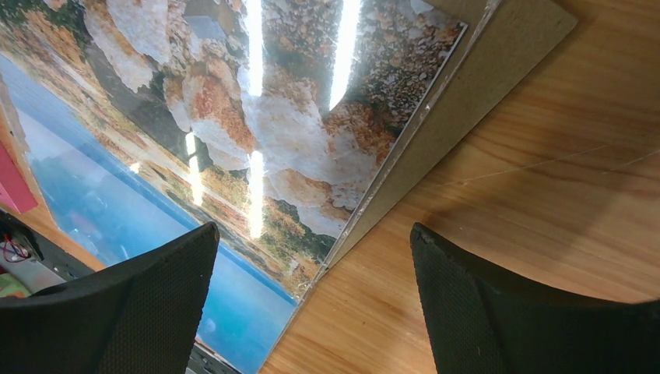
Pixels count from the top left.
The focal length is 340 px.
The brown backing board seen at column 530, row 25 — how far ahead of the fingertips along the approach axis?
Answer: 1.2 cm.
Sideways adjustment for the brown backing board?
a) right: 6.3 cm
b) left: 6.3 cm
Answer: a) right: 6.3 cm
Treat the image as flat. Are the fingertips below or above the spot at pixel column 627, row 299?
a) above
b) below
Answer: a) above
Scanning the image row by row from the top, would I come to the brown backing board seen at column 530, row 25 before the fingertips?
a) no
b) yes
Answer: b) yes
